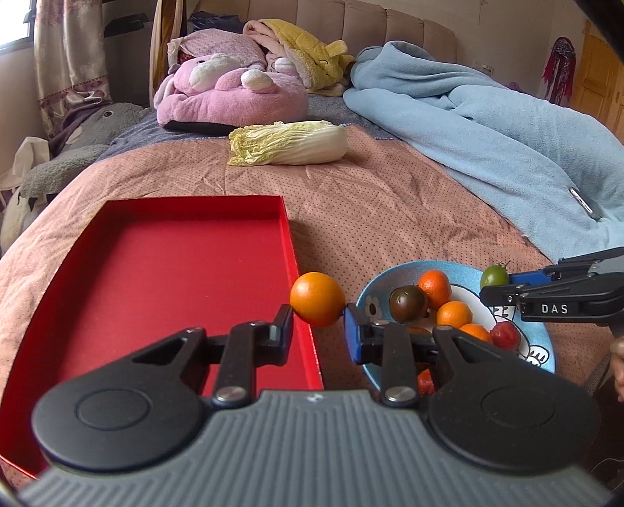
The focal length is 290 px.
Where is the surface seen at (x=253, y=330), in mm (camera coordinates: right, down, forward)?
(-22, 32, 97)

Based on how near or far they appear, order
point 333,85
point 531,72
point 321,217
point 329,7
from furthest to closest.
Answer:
point 531,72, point 329,7, point 333,85, point 321,217

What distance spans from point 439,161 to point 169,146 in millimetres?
538

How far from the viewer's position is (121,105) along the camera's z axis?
102.7cm

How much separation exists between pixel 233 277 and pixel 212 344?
0.619 feet

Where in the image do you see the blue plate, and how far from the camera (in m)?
[464,273], 0.295 m

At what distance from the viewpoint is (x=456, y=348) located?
7.8cm

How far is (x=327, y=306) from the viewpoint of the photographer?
14.5 cm

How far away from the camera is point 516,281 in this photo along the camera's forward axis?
0.225 m

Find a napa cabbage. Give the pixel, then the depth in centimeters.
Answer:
(289, 143), 46.8 centimeters

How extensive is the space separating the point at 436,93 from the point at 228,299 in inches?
30.78

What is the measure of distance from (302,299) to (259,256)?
0.169 metres

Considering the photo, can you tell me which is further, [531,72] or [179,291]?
[531,72]

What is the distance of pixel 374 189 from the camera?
43.3 cm

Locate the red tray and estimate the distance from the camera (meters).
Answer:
(164, 273), 0.265 meters

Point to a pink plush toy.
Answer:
[230, 96]

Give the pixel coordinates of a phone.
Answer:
(585, 203)

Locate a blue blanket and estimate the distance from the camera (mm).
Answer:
[507,129], 464 mm

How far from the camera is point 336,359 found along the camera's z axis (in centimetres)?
21.9

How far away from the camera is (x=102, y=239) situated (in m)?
0.279

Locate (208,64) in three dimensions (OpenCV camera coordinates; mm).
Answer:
(-254, -410, 555)

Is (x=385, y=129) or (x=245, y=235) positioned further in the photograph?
(x=385, y=129)

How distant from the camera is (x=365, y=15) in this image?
1.501m
